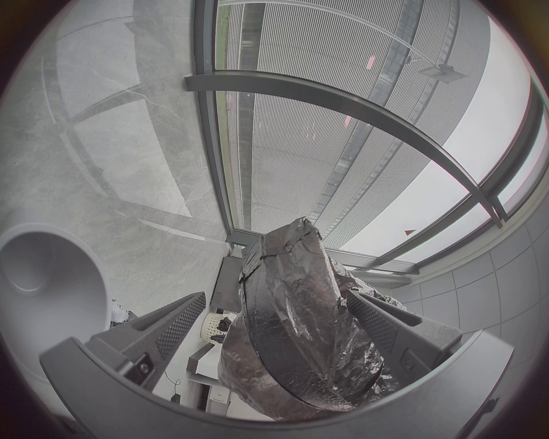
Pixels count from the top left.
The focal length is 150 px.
Operator: Next: depth of point (395, 184) minus depth of point (272, 93).
A) 22.0 inches
B) 14.8 inches
Robot: B) 14.8 inches
Operator: Next: depth of point (239, 243) minus depth of point (335, 143).
A) 34.3 inches
B) 261.5 inches
C) 67.5 inches
D) 132.8 inches
Robot: A) 34.3 inches
Operator: Next: depth of point (356, 262) minus depth of point (389, 109).
A) 471.6 inches
B) 214.5 inches
C) 44.4 inches
D) 97.6 inches
Robot: C) 44.4 inches
Operator: What depth would a depth sensor at the camera report for point (167, 176)?
A) 4.5 inches
B) 2.2 inches
C) 9.2 inches
D) 18.9 inches
Robot: D) 18.9 inches
